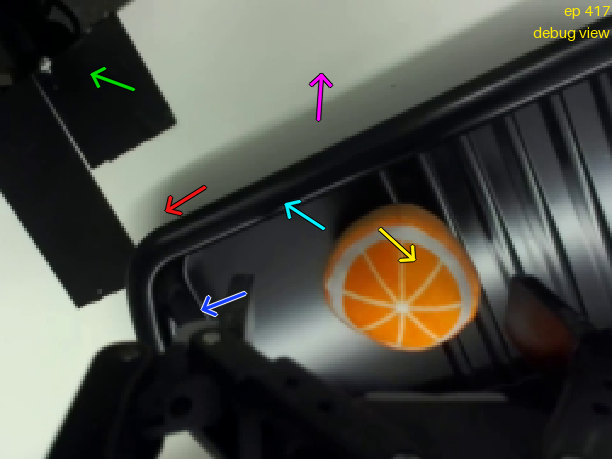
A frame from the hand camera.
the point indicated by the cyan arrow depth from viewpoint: 0.179 m.
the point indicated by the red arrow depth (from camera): 0.218 m.
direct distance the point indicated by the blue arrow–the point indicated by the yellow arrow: 0.112 m.
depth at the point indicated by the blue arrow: 0.229 m.
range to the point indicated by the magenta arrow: 0.190 m.
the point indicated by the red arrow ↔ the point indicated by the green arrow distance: 0.066 m.
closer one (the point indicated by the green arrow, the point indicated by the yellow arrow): The point indicated by the yellow arrow.
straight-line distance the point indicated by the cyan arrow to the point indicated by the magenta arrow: 0.055 m.
